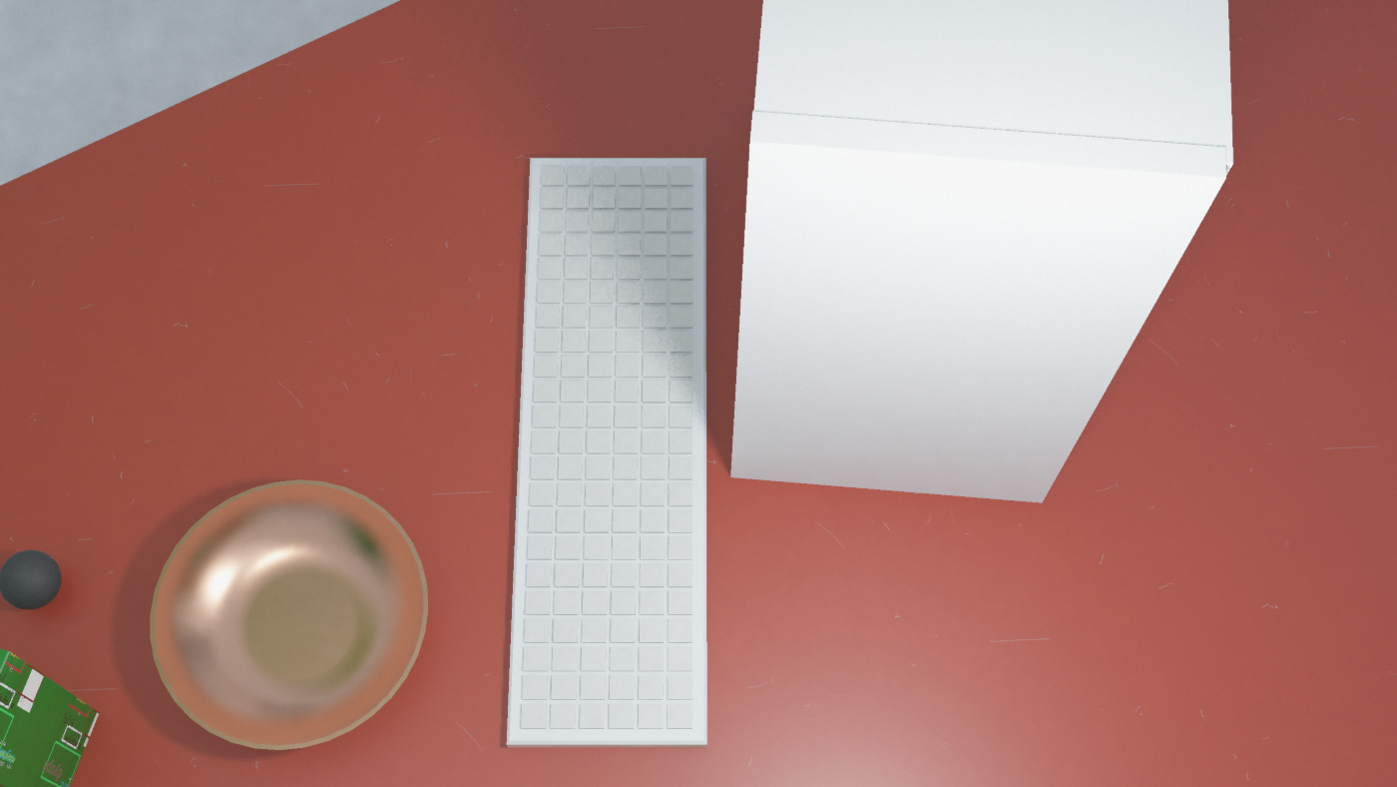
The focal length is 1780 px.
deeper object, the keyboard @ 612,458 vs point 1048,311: The keyboard @ 612,458.
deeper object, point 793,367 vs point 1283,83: Point 1283,83.
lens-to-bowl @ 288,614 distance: 4 feet.
